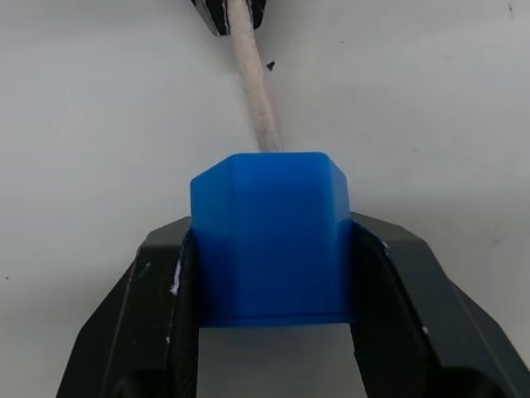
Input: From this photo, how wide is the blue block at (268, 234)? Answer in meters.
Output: 0.028m
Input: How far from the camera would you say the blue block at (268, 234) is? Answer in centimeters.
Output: 7.7cm
